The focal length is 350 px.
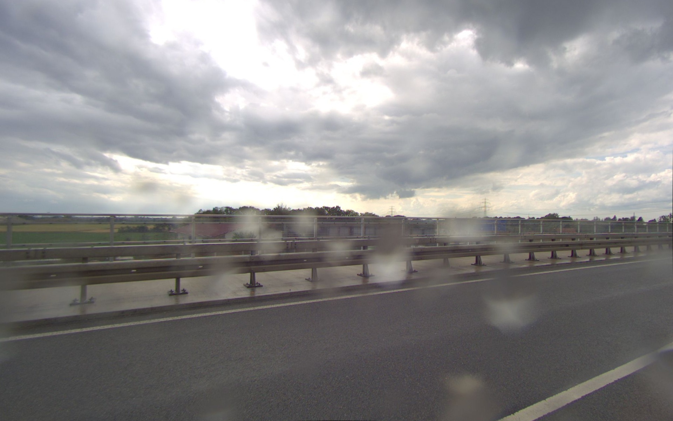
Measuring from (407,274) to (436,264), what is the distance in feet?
4.33

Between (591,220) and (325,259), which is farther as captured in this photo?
(591,220)

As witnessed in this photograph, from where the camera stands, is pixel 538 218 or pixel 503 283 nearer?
pixel 503 283

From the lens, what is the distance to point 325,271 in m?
8.07

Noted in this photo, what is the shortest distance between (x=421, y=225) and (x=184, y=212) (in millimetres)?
43846

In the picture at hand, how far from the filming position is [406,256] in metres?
8.25

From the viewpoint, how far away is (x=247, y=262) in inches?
252

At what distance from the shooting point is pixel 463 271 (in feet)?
28.2

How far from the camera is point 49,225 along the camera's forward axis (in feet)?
25.1

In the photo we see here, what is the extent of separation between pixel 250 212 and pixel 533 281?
7335mm

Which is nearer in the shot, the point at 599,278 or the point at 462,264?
the point at 599,278

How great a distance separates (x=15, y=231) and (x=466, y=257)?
11460 millimetres

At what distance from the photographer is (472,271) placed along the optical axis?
8751 mm

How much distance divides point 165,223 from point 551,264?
10912mm

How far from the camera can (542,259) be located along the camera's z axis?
10.9 meters

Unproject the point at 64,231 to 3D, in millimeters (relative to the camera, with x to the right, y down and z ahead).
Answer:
(-6262, 393, 7867)

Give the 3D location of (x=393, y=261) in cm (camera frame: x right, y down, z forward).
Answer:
(155, 132, 977)

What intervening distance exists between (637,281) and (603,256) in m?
5.18

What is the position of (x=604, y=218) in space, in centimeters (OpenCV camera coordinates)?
(1621, 30, 2106)

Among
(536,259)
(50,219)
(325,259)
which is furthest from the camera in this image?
(536,259)

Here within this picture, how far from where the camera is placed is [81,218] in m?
7.90

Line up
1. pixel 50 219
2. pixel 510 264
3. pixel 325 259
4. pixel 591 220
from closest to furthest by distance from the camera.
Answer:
1. pixel 325 259
2. pixel 50 219
3. pixel 510 264
4. pixel 591 220

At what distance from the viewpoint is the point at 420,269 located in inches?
337
